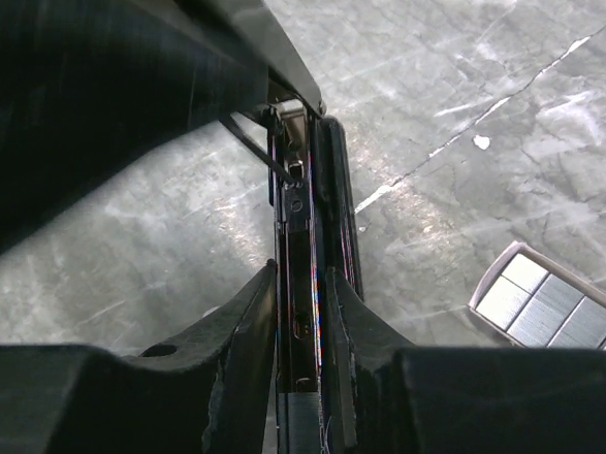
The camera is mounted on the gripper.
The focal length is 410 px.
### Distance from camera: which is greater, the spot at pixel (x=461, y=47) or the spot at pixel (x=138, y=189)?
spot at pixel (x=138, y=189)

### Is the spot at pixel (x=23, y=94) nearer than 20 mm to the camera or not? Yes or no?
no

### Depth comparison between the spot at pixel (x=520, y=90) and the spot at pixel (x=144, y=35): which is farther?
spot at pixel (x=520, y=90)

